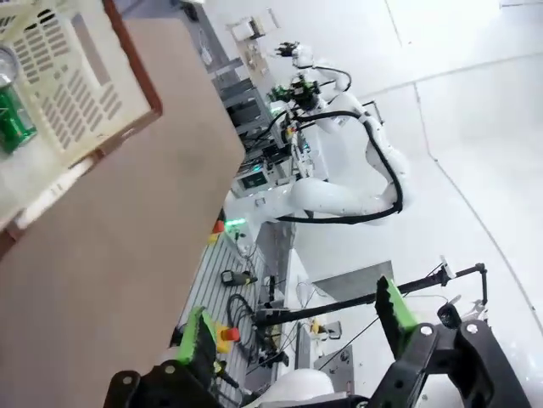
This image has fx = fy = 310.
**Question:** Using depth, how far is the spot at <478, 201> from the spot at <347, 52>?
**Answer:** roughly 8.4 ft

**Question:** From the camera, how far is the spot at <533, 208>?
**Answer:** roughly 8.2 ft

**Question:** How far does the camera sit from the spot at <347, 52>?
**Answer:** roughly 12.0 ft

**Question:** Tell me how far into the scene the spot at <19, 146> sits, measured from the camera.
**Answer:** roughly 1.0 ft

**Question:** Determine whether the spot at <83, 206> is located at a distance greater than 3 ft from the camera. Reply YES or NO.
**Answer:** NO

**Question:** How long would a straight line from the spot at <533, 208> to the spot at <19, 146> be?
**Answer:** roughly 12.5 ft

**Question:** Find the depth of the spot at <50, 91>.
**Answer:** roughly 1.0 ft

